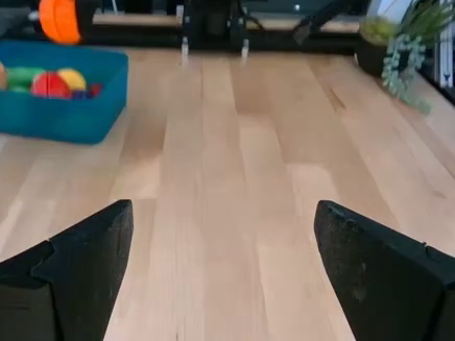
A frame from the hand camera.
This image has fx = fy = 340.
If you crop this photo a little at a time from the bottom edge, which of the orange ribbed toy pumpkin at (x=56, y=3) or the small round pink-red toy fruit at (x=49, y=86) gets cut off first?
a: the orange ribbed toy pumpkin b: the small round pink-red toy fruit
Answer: b
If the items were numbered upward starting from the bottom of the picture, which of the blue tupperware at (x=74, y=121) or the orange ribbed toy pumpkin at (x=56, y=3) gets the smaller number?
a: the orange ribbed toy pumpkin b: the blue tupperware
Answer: b
